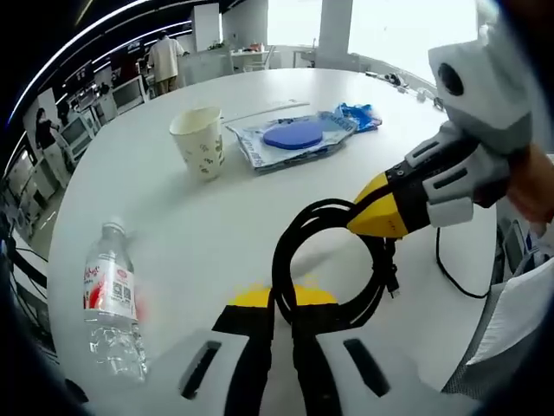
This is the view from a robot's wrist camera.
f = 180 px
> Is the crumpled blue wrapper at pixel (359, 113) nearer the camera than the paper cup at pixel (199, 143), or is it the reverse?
The paper cup, by the look of it.
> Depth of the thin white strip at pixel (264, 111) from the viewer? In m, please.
Close to 0.381 m.
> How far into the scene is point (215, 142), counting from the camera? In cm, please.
I'd estimate 19.8 cm.
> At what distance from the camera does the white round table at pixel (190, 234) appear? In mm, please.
The white round table at pixel (190, 234) sits about 180 mm away.
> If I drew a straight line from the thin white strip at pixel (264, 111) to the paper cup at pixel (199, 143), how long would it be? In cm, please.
Just about 25.5 cm.
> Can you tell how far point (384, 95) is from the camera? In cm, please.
Roughly 63.2 cm.
